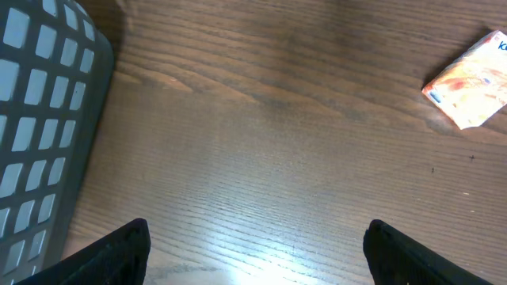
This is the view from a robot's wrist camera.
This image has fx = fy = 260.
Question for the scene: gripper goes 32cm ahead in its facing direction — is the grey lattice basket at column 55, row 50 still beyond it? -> no
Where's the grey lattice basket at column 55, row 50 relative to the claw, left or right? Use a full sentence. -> With respect to the fingers, the grey lattice basket at column 55, row 50 is located on the left.
